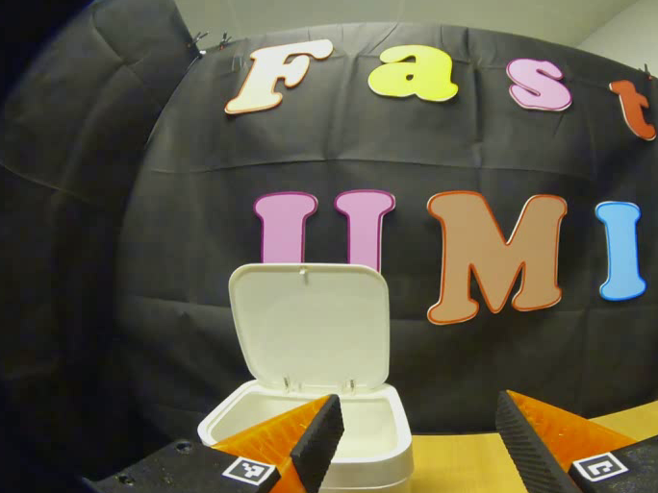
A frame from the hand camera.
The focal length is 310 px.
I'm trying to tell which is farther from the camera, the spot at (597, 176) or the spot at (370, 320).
spot at (597, 176)
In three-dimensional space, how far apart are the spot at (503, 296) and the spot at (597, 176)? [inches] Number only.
16.1
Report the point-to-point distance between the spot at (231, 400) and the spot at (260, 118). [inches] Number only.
27.0
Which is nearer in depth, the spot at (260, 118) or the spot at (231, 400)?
spot at (231, 400)
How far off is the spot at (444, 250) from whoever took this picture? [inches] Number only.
21.3
